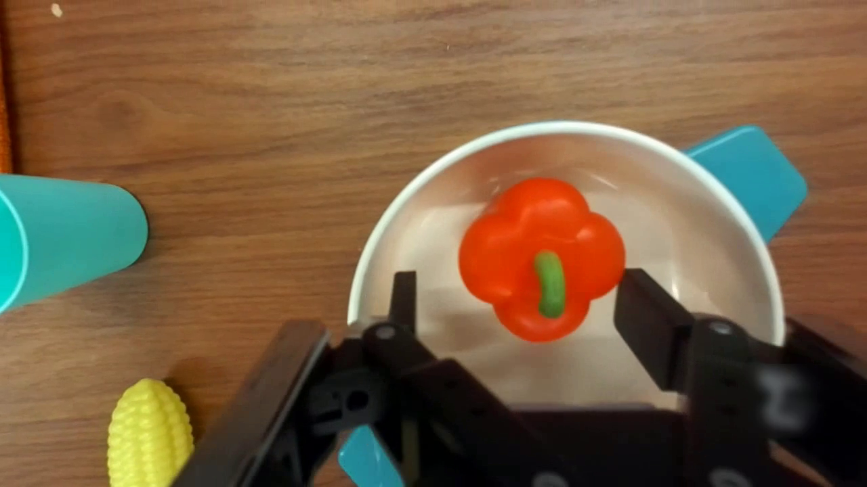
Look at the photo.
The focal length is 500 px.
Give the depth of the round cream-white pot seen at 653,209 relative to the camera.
Depth: 17.8 centimeters.
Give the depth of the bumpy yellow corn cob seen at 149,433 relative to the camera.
Depth: 20.8 centimeters.
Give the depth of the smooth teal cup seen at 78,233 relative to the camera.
Depth: 18.1 centimeters.
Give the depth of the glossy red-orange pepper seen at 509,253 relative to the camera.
Depth: 16.4 centimeters.
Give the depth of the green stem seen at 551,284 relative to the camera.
Depth: 15.3 centimeters.
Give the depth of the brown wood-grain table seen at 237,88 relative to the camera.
Depth: 21.8 centimeters.
